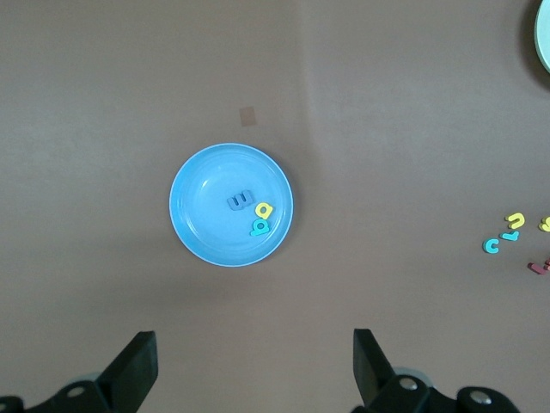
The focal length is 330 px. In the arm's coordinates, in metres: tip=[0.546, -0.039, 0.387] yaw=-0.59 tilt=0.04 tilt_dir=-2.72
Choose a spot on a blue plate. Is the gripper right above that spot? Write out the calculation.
Blue plate: at (222, 182)
Spot straight below the gripper: (277, 218)
Gap right in the image ≈ -0.089 m
Gap up in the image ≈ 0.059 m
Image right, in the arm's axes = (cos(yaw), sin(yaw)) = (cos(-0.59), sin(-0.59)) = (0.831, -0.556)
Image up, in the arm's axes = (-sin(yaw), cos(yaw)) = (0.556, 0.831)
Move = gap right × image right + gap up × image up = -0.089 × (0.831, -0.556) + 0.059 × (0.556, 0.831) = (-0.041, 0.099) m
Goal = tip + move = (0.546, -0.039) + (-0.041, 0.099) = (0.505, 0.060) m
Length of the move = √((-0.041)² + 0.099²) = 0.107 m
Lined up (within 0.02 m)? 0.107 ≥ 0.02, so no
